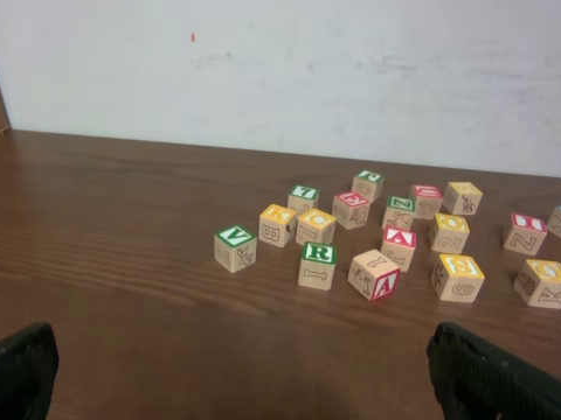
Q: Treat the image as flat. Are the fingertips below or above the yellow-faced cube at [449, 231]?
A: Below.
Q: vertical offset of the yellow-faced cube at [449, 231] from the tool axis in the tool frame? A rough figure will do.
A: Down by 0.12 m.
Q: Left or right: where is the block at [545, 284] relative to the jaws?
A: Right.
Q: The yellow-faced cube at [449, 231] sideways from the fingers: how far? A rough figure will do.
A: Right by 0.21 m.
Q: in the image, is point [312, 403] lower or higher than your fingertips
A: Lower.
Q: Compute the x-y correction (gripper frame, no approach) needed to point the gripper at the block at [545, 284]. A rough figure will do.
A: Right by 0.26 m and down by 0.12 m.
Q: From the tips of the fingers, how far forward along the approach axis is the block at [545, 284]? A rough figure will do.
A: 0.19 m.
